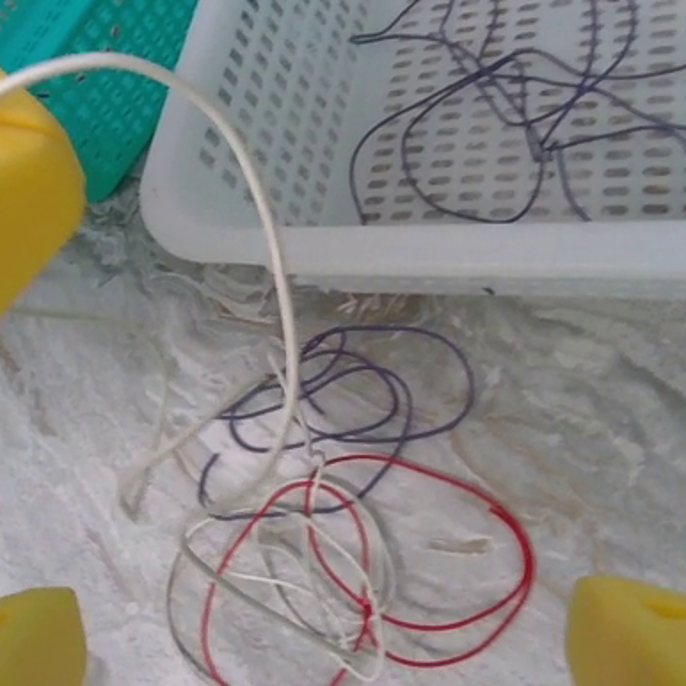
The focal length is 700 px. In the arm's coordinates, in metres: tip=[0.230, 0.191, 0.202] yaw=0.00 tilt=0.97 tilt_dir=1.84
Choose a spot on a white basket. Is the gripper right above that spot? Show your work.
White basket: pixel (493, 249)
Going straight down, the gripper lands at: (513, 670)
Gap right in the image ≈ 0.023 m, after correcting for the viewing angle (in raw pixels, the point is left of the landing spot)
Gap up in the image ≈ 0.104 m
Image right, in the arm's axes = (cos(yaw), sin(yaw)) = (cos(0.00), sin(0.00)) = (1.000, 0.000)
Image up, in the arm's axes = (-sin(yaw), cos(yaw)) = (0.000, 1.000)
Move = gap right × image right + gap up × image up = 0.023 × (1.000, 0.000) + 0.104 × (0.000, 1.000) = (0.023, 0.104) m
Goal = tip + move = (0.230, 0.191) + (0.023, 0.104) = (0.253, 0.295) m
Distance to move = √(0.023² + 0.104²) = 0.107 m
Lined up (within 0.02 m)? 0.107 ≥ 0.02, so no
